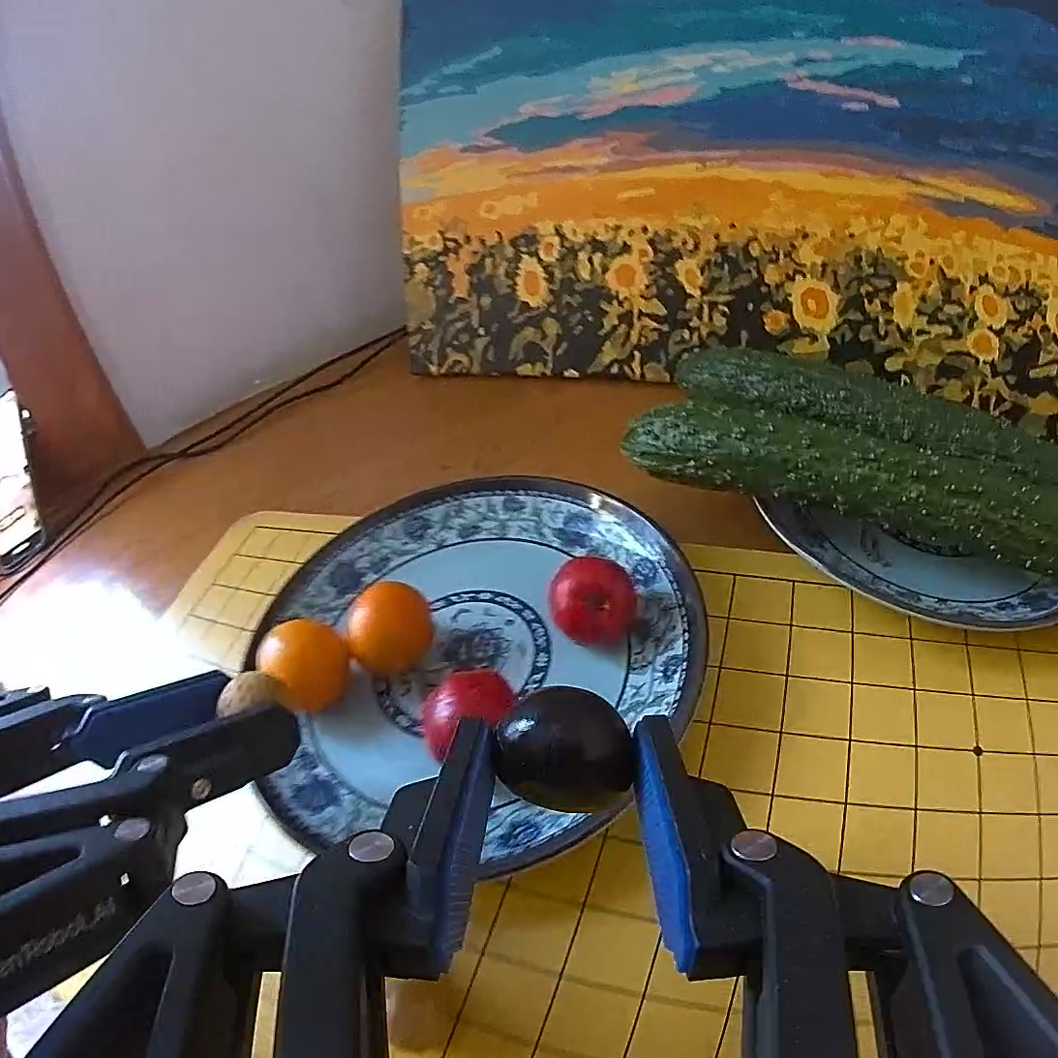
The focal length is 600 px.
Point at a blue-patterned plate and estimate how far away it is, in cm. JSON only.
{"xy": [481, 548], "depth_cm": 25.1}
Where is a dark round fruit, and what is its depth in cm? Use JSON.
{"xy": [567, 749], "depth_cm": 10.8}
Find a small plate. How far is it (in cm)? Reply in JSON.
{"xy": [965, 591], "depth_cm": 19.0}
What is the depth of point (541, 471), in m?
0.30
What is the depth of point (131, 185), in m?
0.30
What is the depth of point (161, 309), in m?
0.38
